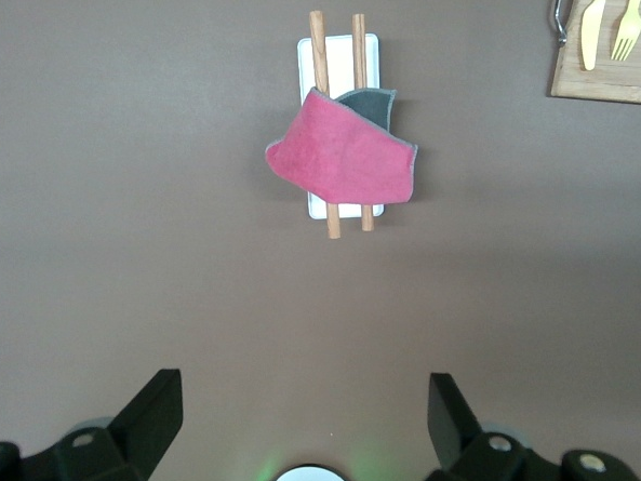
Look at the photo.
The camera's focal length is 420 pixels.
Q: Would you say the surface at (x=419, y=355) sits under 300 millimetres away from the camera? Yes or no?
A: no
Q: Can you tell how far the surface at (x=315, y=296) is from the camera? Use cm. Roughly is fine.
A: Depth: 64 centimetres.
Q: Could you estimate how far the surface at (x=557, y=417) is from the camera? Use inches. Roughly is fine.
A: I'd estimate 26 inches.
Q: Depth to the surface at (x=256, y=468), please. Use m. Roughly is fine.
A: Close to 0.73 metres.
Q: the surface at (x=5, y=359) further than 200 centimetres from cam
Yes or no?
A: no
